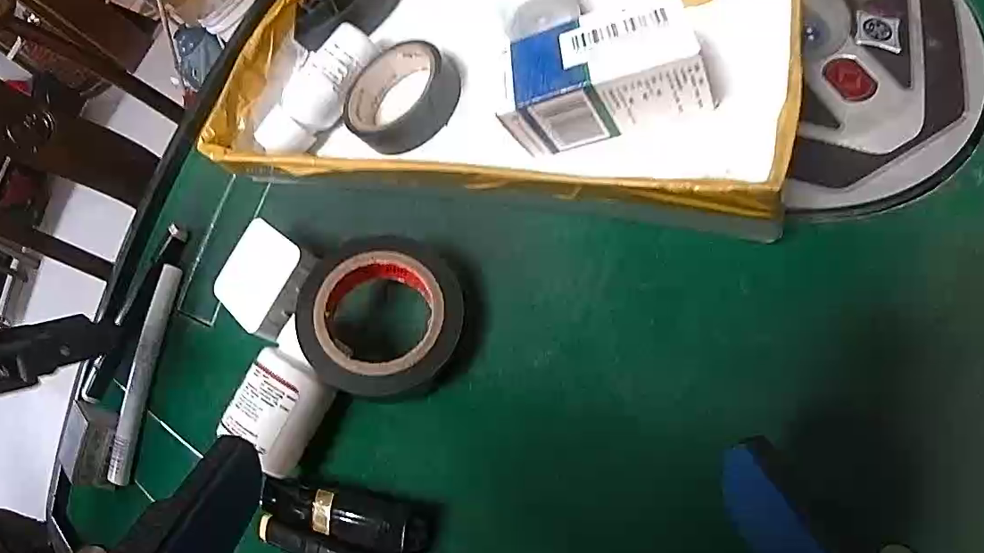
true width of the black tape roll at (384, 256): 6 centimeters
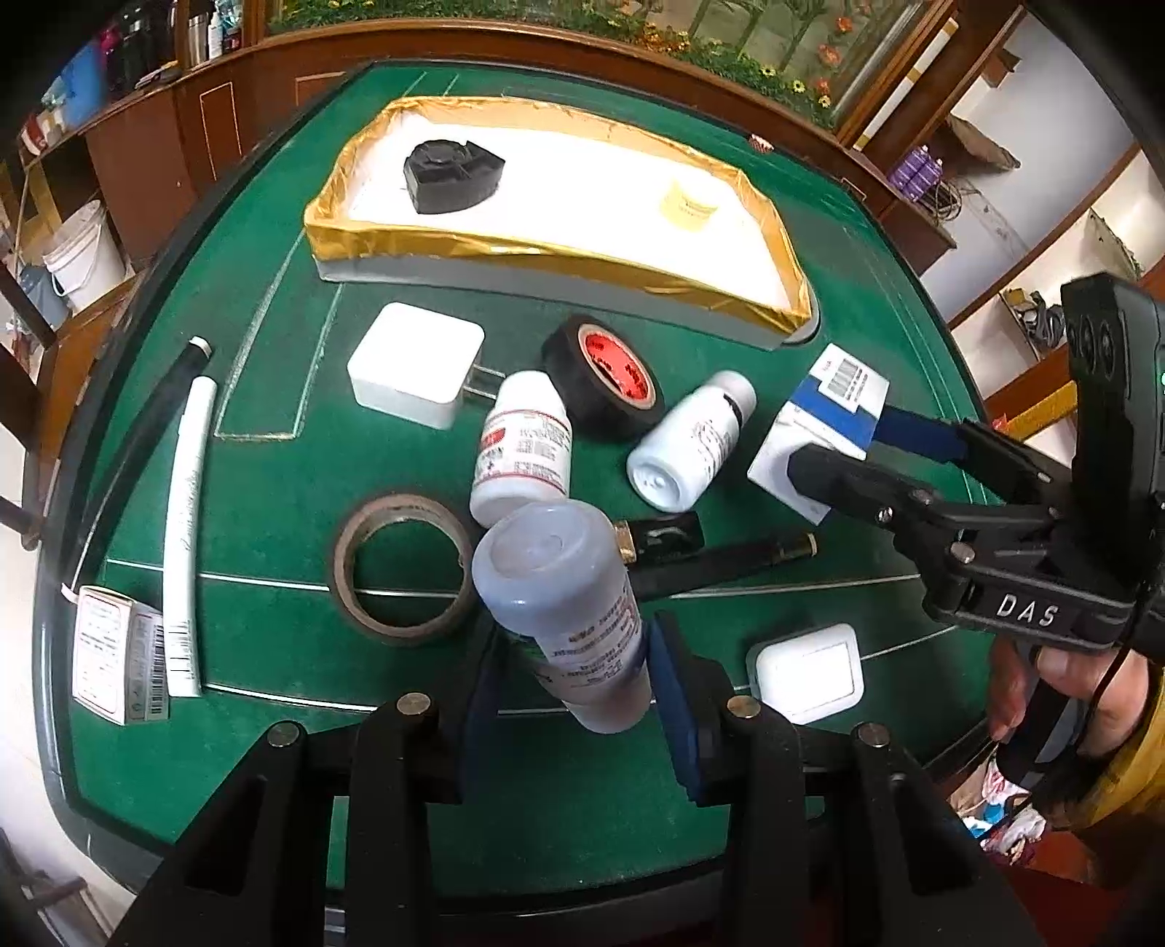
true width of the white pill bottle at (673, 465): 3 centimeters
